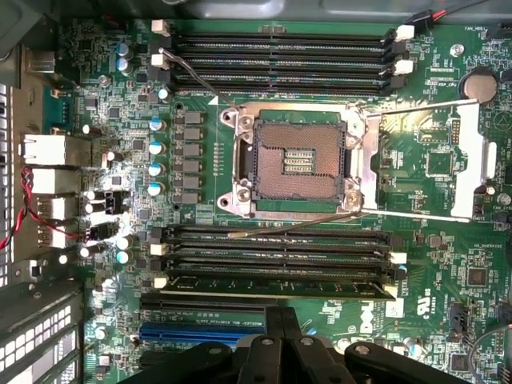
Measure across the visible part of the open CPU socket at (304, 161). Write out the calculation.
Actual span ≈ 8.6 cm
Edge pixels: (234, 159), (370, 163)
Span in the image = √((370 − 234)² + (163 − 159)²) = 136 px
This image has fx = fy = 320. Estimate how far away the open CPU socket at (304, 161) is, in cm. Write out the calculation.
Distance = focal length × actual span / span in the image = 320 × 8.6 / 136 = 20.2 cm
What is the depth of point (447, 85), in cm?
20.3
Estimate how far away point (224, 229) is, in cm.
20.7
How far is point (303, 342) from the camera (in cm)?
10.5
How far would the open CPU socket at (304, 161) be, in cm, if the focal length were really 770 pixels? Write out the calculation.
Distance = focal length × actual span / span in the image = 770 × 8.6 / 136 = 48.7 cm
